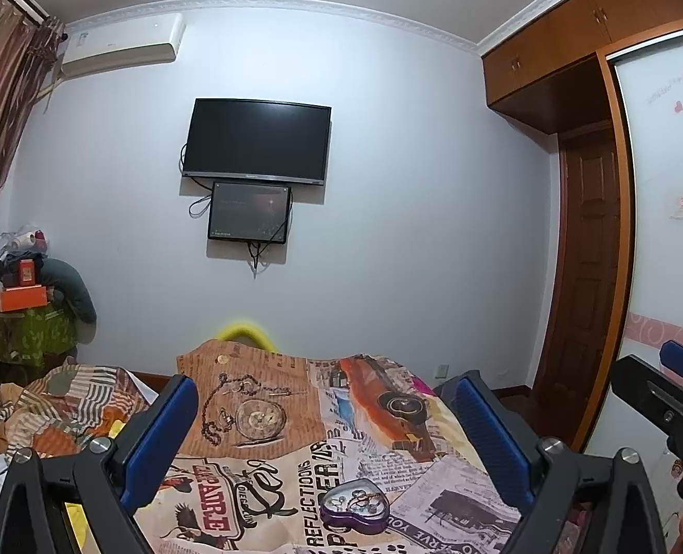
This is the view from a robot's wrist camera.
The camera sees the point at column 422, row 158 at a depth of one hundred seventy-two centimetres.
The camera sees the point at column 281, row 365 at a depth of ninety-nine centimetres.
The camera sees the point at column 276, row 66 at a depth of one hundred forty-nine centimetres.
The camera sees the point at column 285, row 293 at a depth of one hundred sixty-four centimetres.
